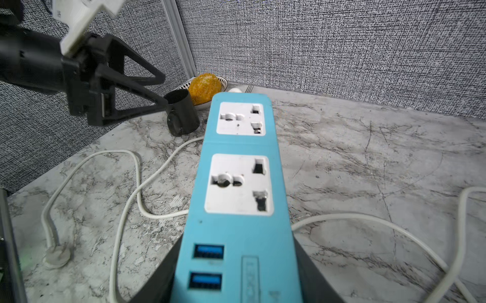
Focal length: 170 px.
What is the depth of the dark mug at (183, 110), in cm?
48.0
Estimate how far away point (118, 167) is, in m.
0.475
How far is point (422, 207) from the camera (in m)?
0.267
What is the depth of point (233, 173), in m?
0.094
